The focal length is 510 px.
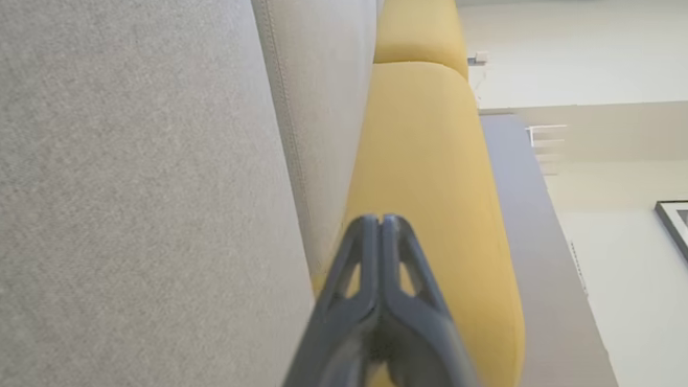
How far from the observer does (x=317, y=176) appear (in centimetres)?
75.1

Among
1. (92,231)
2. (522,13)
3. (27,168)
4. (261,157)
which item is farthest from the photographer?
(522,13)

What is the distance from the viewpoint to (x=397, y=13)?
2.100 meters

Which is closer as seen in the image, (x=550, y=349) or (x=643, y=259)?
(x=550, y=349)

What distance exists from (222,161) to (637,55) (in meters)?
2.561

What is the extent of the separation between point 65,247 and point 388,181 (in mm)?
961

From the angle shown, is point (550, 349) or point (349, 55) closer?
point (349, 55)

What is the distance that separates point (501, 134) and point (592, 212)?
1.483 ft

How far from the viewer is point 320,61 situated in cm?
70.6

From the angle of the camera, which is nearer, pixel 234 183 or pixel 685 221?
pixel 234 183

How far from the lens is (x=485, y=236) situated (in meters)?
0.986

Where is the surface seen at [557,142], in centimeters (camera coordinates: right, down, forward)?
(87.9, -20.9, 204.6)

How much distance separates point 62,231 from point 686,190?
7.362 ft

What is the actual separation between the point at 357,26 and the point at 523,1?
2.578m

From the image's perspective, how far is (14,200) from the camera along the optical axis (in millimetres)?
164

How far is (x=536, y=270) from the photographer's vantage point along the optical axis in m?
1.298

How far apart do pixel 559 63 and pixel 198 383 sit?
8.028 feet

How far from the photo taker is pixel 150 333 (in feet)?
0.761

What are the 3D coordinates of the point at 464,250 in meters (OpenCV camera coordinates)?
(0.223, 0.105, 0.932)

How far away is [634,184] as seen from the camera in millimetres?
1974

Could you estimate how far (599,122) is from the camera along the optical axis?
200.4 centimetres

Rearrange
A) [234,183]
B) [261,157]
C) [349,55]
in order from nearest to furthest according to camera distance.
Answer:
[234,183], [261,157], [349,55]

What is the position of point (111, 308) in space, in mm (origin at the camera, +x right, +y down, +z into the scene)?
(-92, 45, 207)
